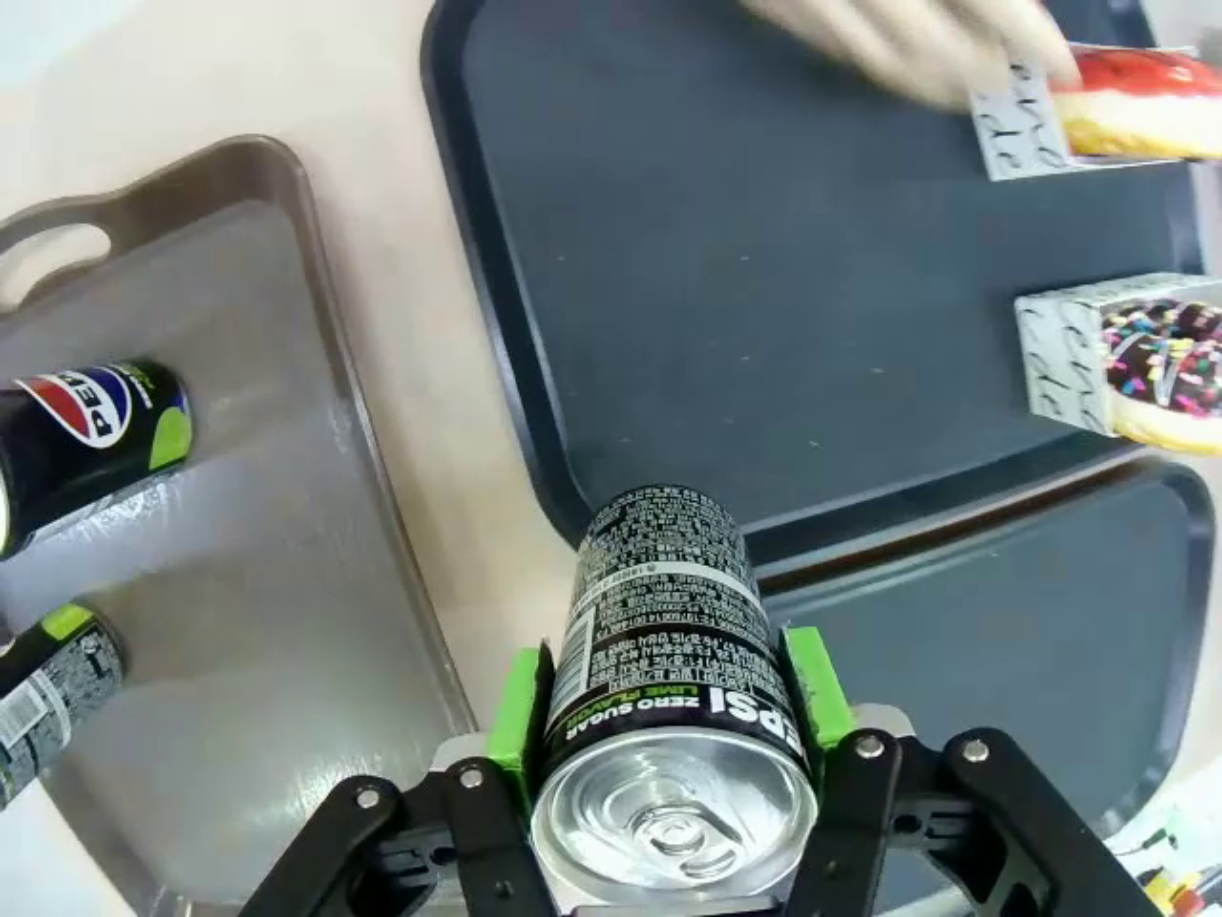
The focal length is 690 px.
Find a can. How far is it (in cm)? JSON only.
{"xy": [667, 667], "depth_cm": 11.0}
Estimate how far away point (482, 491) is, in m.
0.265
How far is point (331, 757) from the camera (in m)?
0.292
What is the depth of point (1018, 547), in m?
0.289
